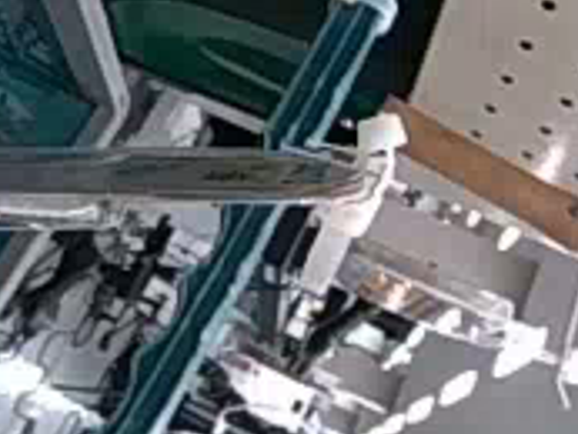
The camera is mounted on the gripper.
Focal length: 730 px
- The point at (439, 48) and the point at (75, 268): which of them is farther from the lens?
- the point at (75, 268)
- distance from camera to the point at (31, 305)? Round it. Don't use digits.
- two hundred fourteen centimetres
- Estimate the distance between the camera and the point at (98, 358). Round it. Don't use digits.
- three hundred forty centimetres
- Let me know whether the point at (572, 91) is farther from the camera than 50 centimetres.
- no
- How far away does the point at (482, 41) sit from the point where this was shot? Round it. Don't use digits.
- thirty-four centimetres
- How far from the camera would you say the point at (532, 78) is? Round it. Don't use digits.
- thirty-five centimetres
